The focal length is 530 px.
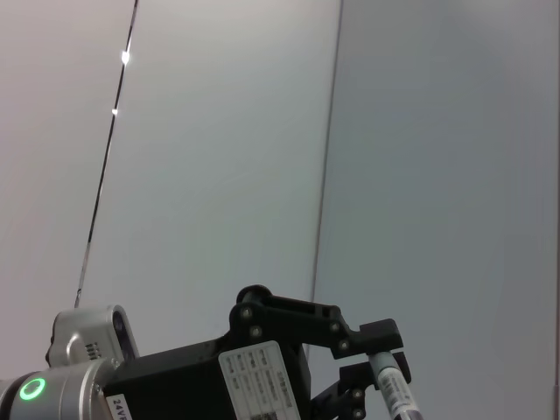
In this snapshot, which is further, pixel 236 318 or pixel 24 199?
pixel 24 199

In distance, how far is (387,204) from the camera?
0.77 m

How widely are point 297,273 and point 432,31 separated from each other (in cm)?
42.4

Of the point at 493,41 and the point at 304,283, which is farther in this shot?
the point at 304,283

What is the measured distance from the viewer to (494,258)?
0.61 m

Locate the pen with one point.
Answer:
[395,395]

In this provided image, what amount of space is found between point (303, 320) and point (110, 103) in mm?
670

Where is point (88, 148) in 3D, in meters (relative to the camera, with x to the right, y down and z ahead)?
(-0.282, -0.090, 0.763)

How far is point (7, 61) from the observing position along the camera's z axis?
0.73 meters

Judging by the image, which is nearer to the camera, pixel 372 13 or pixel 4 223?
pixel 4 223

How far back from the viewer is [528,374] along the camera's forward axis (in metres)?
0.55

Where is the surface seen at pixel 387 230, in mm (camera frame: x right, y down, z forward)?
(145, 28, 762)

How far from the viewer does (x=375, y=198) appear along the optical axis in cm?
79.6

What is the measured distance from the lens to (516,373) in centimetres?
55.6

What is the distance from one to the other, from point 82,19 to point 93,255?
0.35 m

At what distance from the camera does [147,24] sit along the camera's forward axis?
830mm

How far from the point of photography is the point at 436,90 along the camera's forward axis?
2.424ft

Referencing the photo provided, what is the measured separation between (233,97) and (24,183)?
342mm
